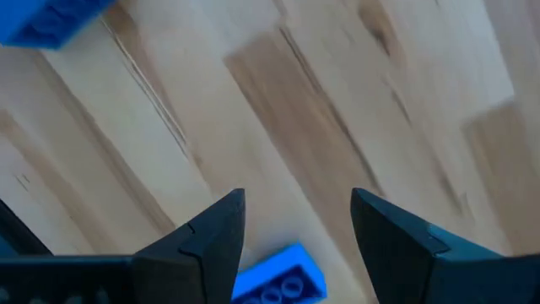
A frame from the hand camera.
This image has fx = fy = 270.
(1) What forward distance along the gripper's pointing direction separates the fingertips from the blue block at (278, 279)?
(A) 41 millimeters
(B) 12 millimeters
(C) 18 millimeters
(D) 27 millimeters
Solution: A
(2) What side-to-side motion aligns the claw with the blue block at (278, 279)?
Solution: 8 millimeters left
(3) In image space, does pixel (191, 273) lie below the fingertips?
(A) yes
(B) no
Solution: A
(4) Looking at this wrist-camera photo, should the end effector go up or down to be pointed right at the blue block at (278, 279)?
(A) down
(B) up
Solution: A
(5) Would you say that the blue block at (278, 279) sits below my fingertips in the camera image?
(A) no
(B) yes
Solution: B
